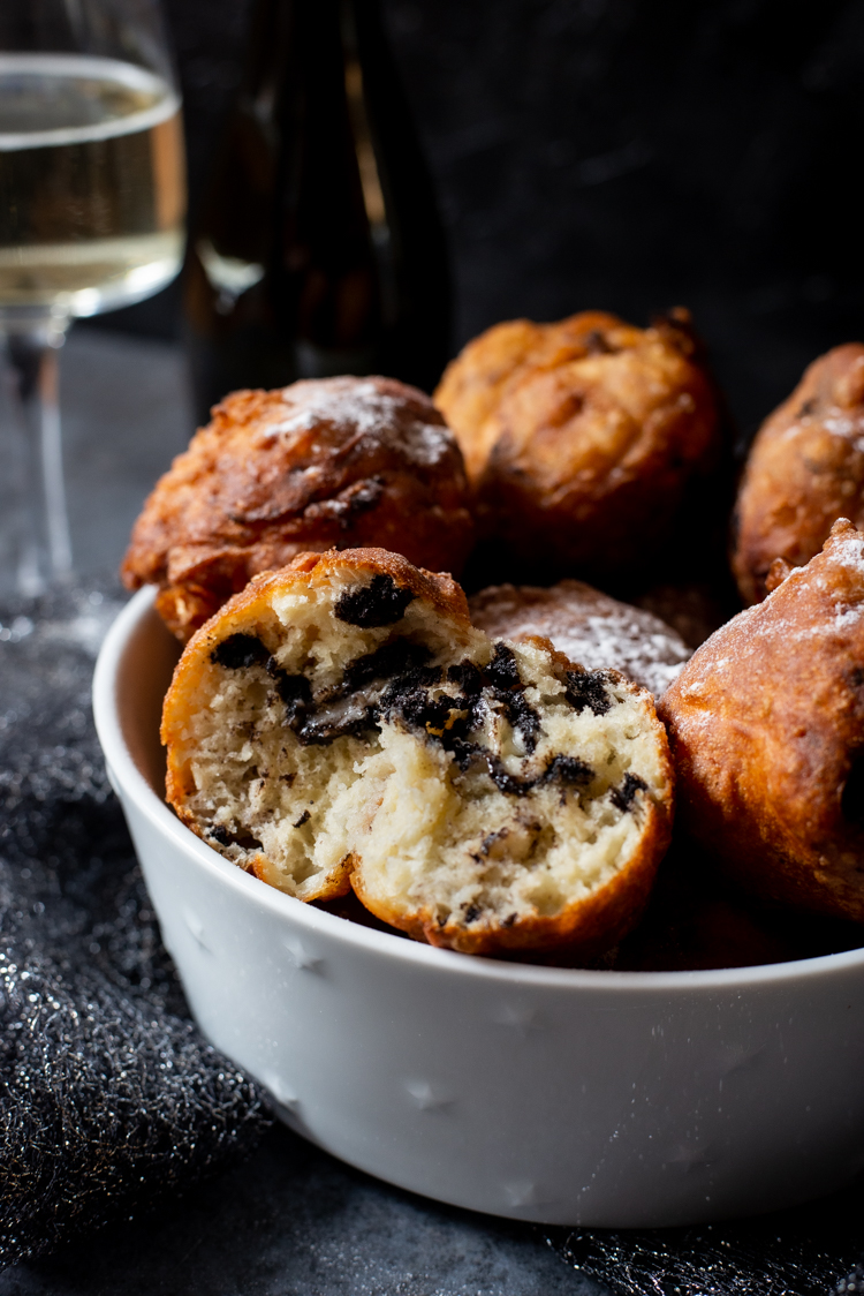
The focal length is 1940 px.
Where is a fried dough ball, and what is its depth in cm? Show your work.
Position in the image: (418, 760)
Endpoints: (181, 662), (659, 857)
Apparent size = sqrt((659 - 181)**2 + (857 - 662)**2) = 516 px
Real size ~ 8.0 cm
Distance = focal length * real size / apparent size = 1940 * 8.0 / 516 = 30.1 cm
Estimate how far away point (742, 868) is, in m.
0.297
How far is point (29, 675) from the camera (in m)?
0.422
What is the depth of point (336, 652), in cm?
30.4
